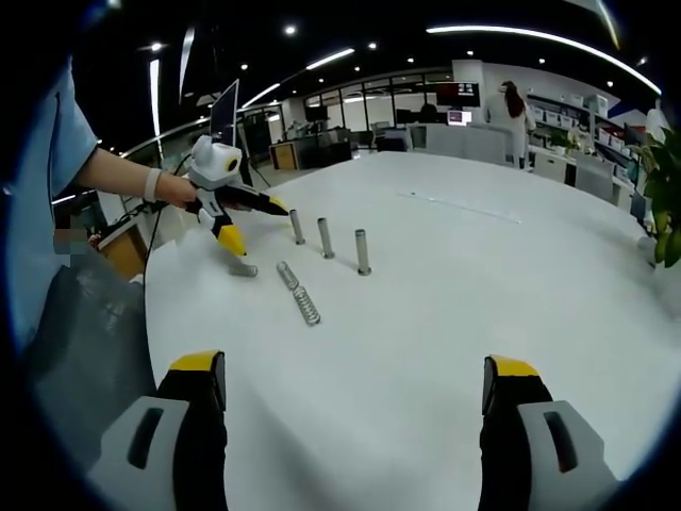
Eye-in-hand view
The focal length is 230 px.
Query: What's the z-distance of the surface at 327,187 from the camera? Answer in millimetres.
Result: 625 mm
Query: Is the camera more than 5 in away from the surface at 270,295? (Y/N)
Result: Y
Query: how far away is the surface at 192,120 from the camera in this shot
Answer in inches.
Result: 160.4 in
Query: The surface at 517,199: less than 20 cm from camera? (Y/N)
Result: N
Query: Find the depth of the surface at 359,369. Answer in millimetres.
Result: 174 mm
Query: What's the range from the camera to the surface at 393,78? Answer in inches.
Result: 168.7 in
